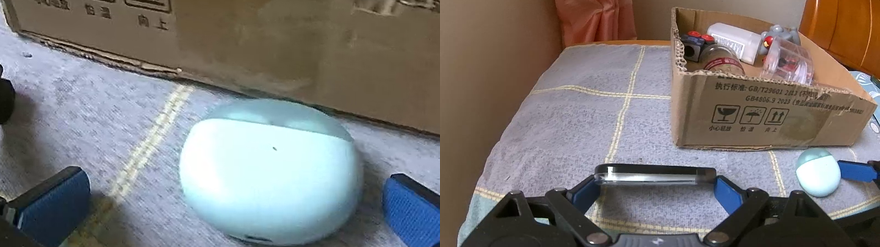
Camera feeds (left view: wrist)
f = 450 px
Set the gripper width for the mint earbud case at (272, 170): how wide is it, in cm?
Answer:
I'd put it at 5.8cm.
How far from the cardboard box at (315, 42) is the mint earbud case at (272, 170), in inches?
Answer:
1.8in or so.
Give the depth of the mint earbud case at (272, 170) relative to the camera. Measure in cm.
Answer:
That's 13.3cm.
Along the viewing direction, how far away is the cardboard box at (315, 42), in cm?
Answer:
It's roughly 15.1cm from the lens.
